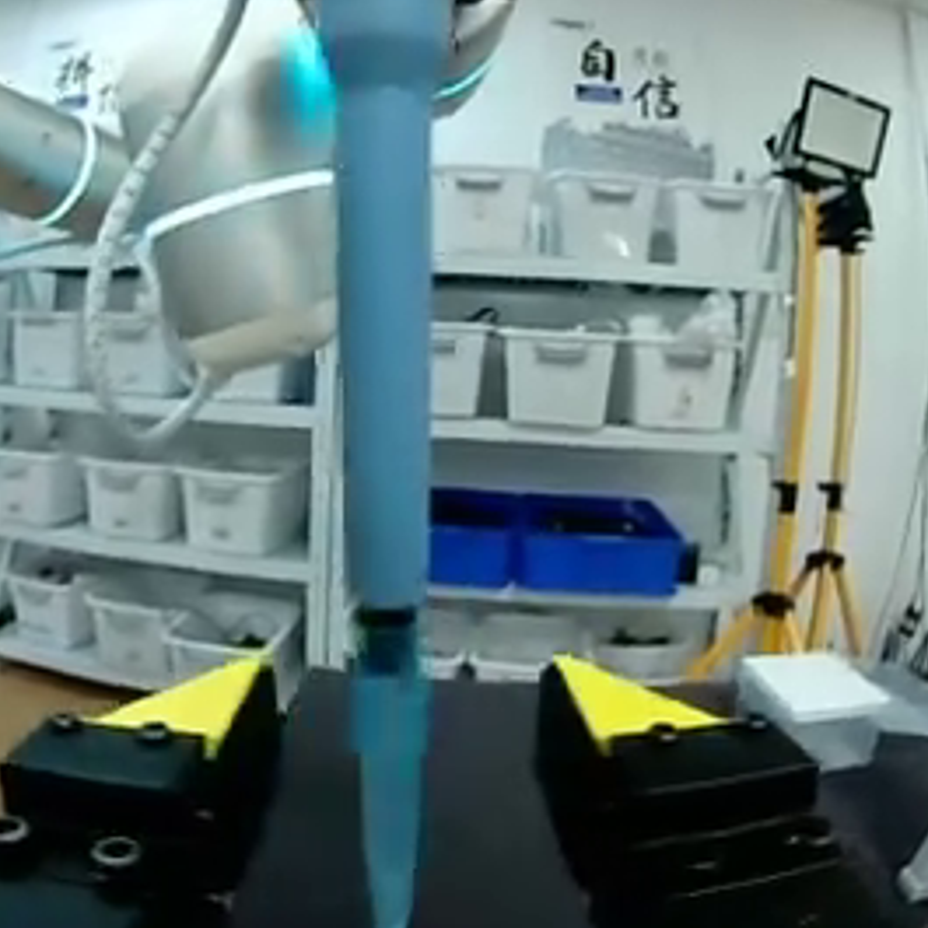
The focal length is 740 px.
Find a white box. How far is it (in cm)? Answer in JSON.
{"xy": [558, 369], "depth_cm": 176.0}
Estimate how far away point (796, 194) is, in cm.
164.6
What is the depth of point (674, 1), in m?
2.283
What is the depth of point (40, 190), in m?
0.522
